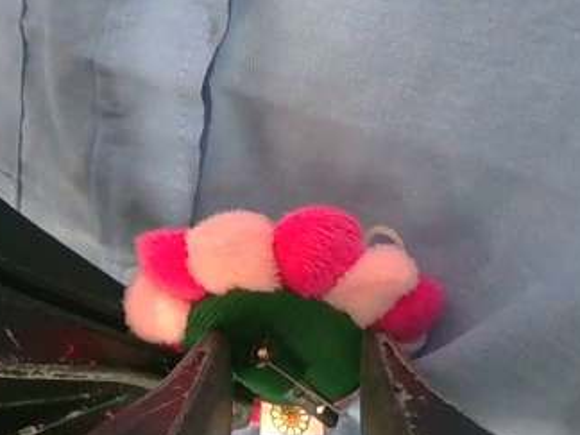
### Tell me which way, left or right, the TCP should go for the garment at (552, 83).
Right

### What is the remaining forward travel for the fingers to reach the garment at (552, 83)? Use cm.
2.2 centimetres

